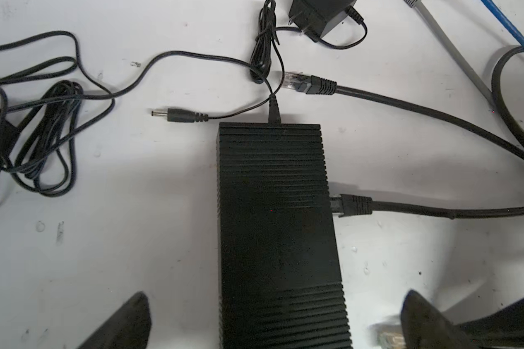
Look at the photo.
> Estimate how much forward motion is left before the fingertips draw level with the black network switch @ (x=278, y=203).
The forward distance from the fingertips along the approach axis to the black network switch @ (x=278, y=203) is 0.067 meters.
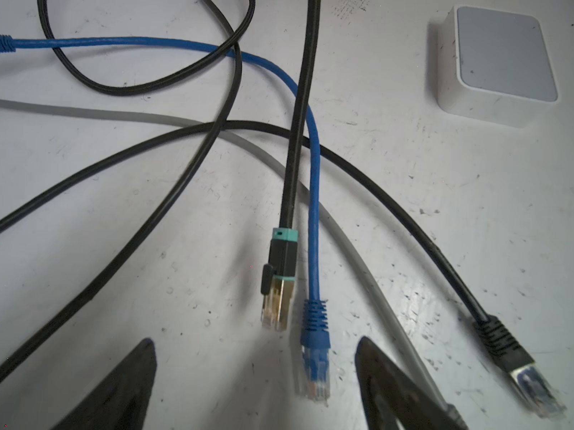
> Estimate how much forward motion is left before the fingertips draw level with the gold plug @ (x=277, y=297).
The forward distance from the fingertips along the approach axis to the gold plug @ (x=277, y=297) is 0.017 meters.
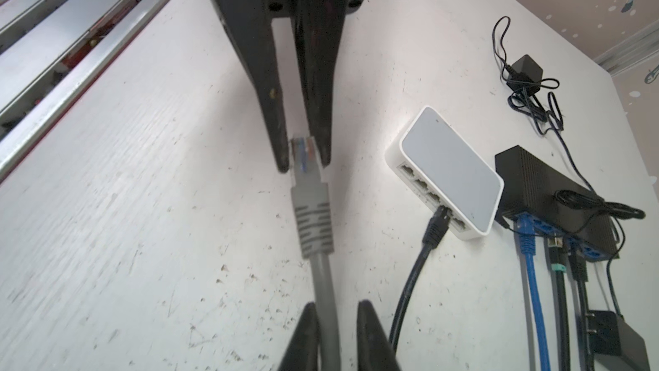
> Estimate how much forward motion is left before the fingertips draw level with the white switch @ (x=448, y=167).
The forward distance from the fingertips along the approach axis to the white switch @ (x=448, y=167) is 0.150 meters.
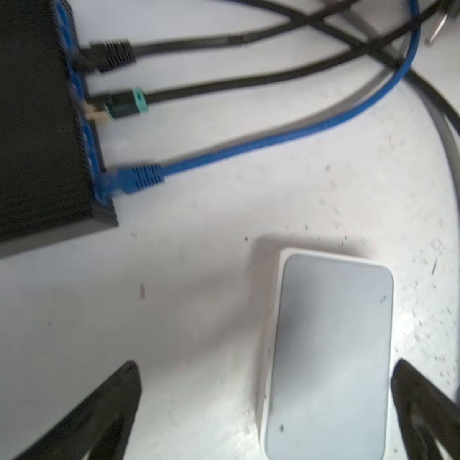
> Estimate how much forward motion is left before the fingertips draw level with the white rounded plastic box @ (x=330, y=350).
The forward distance from the fingertips along the approach axis to the white rounded plastic box @ (x=330, y=350) is 0.036 meters.
